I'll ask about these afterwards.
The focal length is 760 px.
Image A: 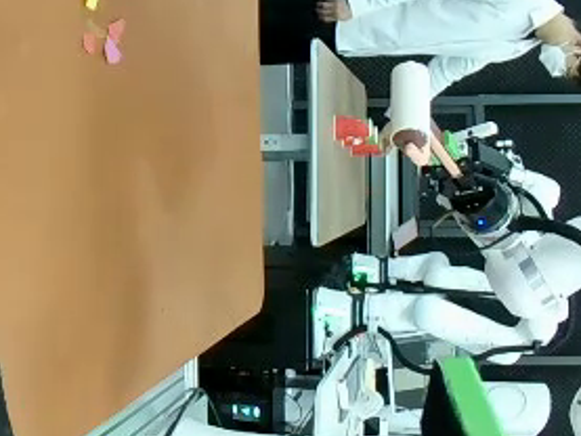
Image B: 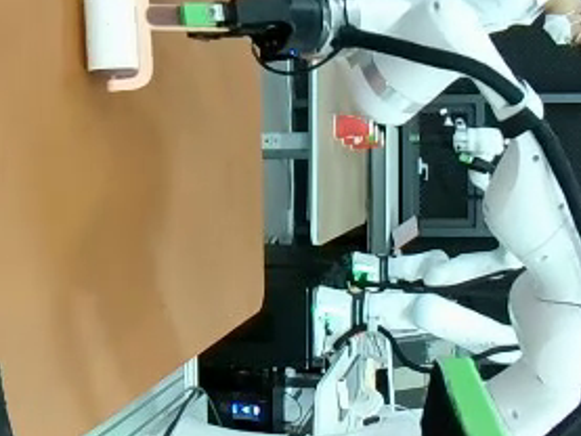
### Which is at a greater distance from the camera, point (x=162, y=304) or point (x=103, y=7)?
point (x=162, y=304)

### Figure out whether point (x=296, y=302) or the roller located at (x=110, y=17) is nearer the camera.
roller located at (x=110, y=17)

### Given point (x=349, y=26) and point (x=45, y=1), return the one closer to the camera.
point (x=45, y=1)

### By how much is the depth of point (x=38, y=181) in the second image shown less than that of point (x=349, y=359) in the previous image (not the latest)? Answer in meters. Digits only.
1.858

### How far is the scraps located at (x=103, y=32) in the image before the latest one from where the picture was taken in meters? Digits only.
0.687

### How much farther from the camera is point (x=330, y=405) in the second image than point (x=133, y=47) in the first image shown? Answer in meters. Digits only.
1.504

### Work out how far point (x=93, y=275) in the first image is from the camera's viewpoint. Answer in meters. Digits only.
0.675

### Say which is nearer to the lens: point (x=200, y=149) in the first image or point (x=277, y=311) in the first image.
point (x=200, y=149) in the first image

